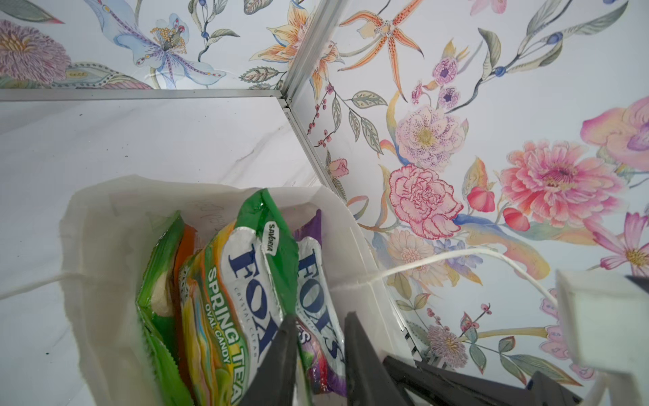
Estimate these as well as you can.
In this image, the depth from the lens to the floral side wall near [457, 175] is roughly 0.400 m.
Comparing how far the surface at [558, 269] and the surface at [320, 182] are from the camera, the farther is the surface at [320, 182].
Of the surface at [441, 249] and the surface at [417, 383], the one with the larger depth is the surface at [441, 249].
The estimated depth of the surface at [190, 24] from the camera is 0.404 m.
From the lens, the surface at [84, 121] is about 0.351 m away.
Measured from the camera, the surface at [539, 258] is 0.345 m away.
